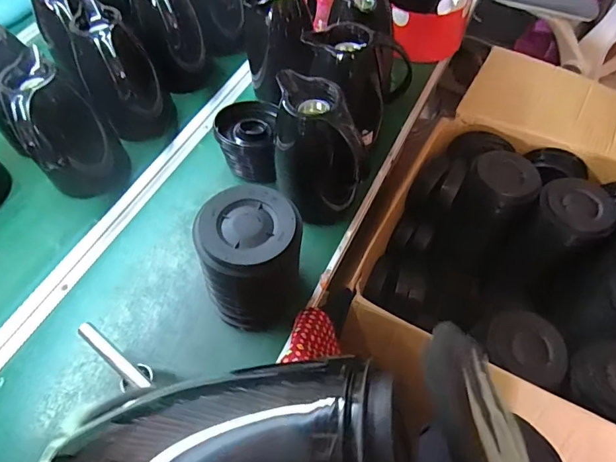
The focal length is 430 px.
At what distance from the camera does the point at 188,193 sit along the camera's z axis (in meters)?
0.733

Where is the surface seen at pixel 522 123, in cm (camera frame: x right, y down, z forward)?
(41.5, -20.8, 81.9)

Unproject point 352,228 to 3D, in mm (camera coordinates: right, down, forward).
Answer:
(70, -5, 668)

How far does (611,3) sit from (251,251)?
1129 millimetres

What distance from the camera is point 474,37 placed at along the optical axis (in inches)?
52.44

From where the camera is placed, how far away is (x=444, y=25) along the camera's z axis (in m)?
0.847

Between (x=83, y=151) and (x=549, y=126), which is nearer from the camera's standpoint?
(x=83, y=151)

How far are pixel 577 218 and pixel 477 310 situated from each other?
0.253 metres

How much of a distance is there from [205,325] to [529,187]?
598 mm

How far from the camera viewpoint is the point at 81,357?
0.578 metres

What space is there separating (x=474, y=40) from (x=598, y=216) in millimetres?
850

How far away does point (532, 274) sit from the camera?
2.596 ft

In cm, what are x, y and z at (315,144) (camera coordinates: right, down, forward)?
(1.1, -11.6, 57.3)

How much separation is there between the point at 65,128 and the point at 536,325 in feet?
2.727

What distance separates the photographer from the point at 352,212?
0.680 m

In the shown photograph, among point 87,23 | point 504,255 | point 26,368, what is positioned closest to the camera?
point 26,368

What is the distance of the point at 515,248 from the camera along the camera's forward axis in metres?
0.791

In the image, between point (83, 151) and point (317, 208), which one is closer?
point (317, 208)

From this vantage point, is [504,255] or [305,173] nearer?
[305,173]

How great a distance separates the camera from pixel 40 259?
682 millimetres

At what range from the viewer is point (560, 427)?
551mm

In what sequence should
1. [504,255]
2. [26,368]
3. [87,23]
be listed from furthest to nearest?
1. [504,255]
2. [87,23]
3. [26,368]

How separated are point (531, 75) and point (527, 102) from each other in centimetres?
7.1
